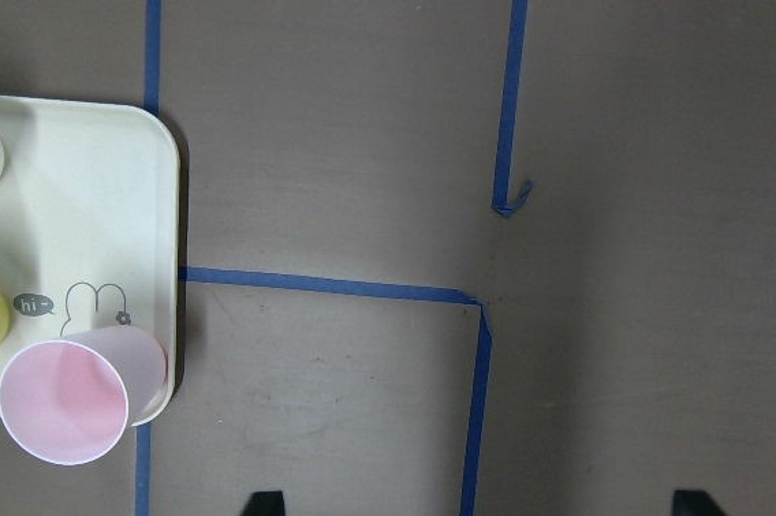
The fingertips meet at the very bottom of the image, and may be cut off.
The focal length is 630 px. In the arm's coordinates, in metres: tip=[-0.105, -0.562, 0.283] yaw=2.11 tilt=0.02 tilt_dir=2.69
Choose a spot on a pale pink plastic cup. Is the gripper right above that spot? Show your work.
Pale pink plastic cup: at (71, 392)
Where the gripper would land: (449, 314)
Offset right in the picture ≈ -0.255 m
Offset up in the picture ≈ -0.043 m
Picture right, in the arm's axes = (cos(yaw), sin(yaw)) = (cos(2.11), sin(2.11)) = (-0.513, 0.858)
Picture up, in the arm's axes = (-sin(yaw), cos(yaw)) = (-0.858, -0.513)
Move = offset right · picture right + offset up · picture up = -0.255 · (-0.513, 0.858) + (-0.043) · (-0.858, -0.513) = (0.168, -0.197) m
Goal = tip + move = (-0.105, -0.562) + (0.168, -0.197) = (0.063, -0.759) m
Distance to move = √(0.168² + (-0.197)²) = 0.259 m
Lined up (within 0.02 m)? 0.259 ≥ 0.02, so no
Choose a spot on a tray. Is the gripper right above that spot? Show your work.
Tray: at (86, 191)
Where the gripper would land: (449, 314)
Offset right in the picture ≈ -0.247 m
Offset up in the picture ≈ 0.091 m
Picture right, in the arm's axes = (cos(yaw), sin(yaw)) = (cos(2.11), sin(2.11)) = (-0.513, 0.858)
Picture up, in the arm's axes = (-sin(yaw), cos(yaw)) = (-0.858, -0.513)
Move = offset right · picture right + offset up · picture up = -0.247 · (-0.513, 0.858) + 0.091 · (-0.858, -0.513) = (0.049, -0.259) m
Goal = tip + move = (-0.105, -0.562) + (0.049, -0.259) = (-0.056, -0.821) m
Distance to move = √(0.049² + (-0.259)²) = 0.264 m
Lined up (within 0.02 m)? 0.264 ≥ 0.02, so no
